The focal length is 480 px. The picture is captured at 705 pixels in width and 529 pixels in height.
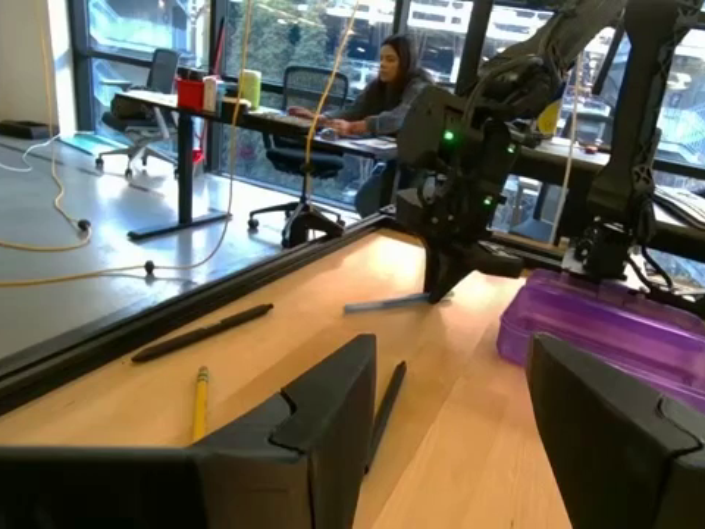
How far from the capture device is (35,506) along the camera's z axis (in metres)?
0.039

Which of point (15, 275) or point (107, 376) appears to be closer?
point (107, 376)

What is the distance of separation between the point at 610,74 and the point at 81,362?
1.106m

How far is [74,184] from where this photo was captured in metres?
3.085

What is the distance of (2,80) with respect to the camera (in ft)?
11.835

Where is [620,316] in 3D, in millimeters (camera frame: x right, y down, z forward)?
(305, 59, 512)

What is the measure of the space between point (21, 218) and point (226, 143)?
128.0 centimetres

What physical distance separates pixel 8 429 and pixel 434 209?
1.253 feet

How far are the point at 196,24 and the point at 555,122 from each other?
2829 millimetres

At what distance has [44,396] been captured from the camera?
349 millimetres

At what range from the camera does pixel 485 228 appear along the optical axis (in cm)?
50.6

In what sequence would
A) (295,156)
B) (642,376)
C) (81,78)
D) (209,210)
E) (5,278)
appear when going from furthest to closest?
(81,78)
(209,210)
(295,156)
(5,278)
(642,376)

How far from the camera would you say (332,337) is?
1.542ft

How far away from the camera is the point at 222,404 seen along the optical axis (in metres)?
0.364

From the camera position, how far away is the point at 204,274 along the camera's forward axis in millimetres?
2221

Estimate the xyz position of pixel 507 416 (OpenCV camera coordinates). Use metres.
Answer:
(0.133, 0.130, 0.395)

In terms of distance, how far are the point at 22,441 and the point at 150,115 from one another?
9.648ft

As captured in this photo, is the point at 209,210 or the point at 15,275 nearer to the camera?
the point at 15,275

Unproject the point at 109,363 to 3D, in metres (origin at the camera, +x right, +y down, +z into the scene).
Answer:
(-0.190, 0.078, 0.391)

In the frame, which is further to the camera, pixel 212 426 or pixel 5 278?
pixel 5 278

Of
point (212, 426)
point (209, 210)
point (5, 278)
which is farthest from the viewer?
point (209, 210)

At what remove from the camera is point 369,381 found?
0.092m

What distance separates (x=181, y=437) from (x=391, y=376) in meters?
0.175
